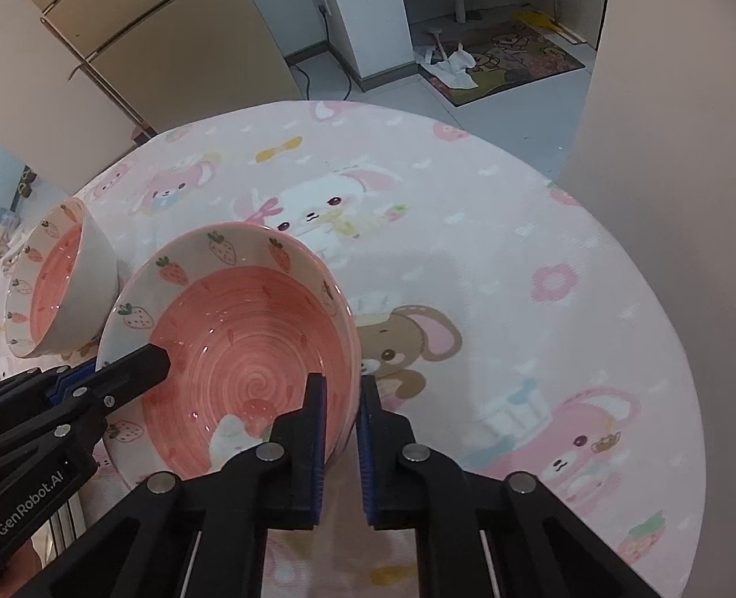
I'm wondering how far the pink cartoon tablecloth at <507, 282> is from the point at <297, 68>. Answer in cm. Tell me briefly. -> Around 168.4 centimeters.
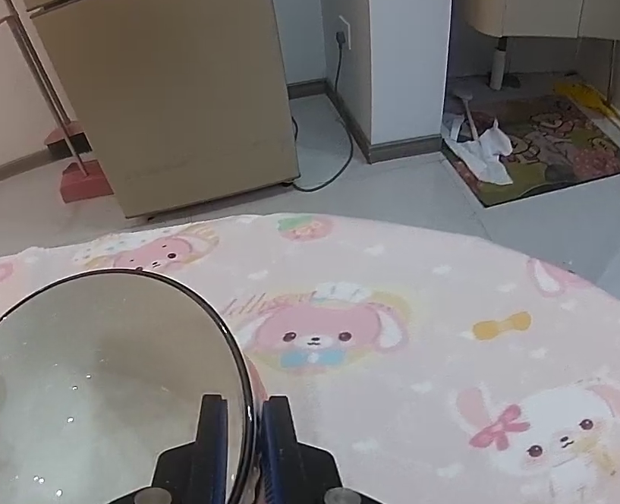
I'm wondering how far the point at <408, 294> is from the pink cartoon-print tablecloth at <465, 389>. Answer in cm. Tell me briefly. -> Around 6.0 centimeters.
